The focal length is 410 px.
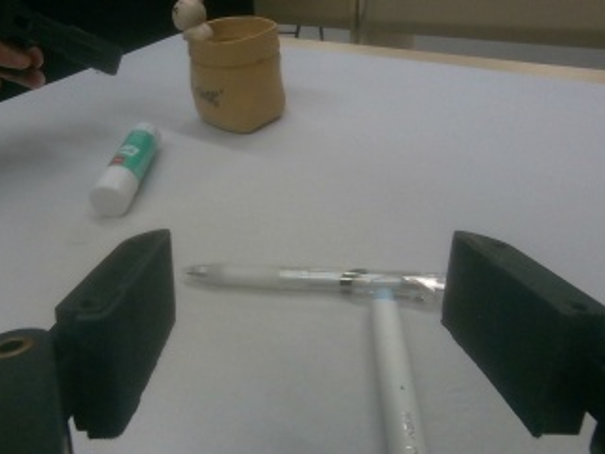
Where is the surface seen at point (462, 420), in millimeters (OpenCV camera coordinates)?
(59, 72, 157)

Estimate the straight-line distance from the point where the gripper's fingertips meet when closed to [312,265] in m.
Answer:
0.113

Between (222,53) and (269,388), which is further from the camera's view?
(222,53)

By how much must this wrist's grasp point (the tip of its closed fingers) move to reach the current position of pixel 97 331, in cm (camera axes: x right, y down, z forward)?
(-3.2, 1.0, -5.1)

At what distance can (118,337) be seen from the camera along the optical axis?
0.215ft

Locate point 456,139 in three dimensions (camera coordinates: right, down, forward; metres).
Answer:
(0.117, -0.067, 0.323)

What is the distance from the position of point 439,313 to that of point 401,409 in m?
0.060

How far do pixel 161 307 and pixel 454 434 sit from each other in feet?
0.402

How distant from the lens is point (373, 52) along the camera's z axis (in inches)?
21.93

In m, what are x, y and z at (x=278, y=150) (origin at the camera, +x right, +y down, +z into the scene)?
(-0.020, -0.061, 0.327)

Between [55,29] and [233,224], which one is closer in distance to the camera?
[233,224]

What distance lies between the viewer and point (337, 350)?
7.18 inches

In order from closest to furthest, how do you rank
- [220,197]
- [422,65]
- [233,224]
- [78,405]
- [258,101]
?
[78,405] < [233,224] < [220,197] < [258,101] < [422,65]

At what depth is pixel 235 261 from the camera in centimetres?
22.9

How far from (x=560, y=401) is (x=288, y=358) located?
0.410 feet

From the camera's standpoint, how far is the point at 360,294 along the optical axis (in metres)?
0.207

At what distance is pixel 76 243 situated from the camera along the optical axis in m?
0.251

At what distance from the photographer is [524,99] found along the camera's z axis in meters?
0.370

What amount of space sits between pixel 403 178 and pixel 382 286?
10.3 cm

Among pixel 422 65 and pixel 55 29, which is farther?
pixel 422 65

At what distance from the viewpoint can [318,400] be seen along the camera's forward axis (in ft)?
0.542

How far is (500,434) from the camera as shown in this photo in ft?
0.501

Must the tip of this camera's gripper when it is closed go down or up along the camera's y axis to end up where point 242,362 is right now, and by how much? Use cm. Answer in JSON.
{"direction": "down", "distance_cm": 5.3}

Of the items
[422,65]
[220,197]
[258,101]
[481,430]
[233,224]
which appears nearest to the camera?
[481,430]

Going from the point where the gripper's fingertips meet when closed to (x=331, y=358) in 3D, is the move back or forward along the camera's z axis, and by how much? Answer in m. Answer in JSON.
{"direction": "forward", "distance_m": 0.067}

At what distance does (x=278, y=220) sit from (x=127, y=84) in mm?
336
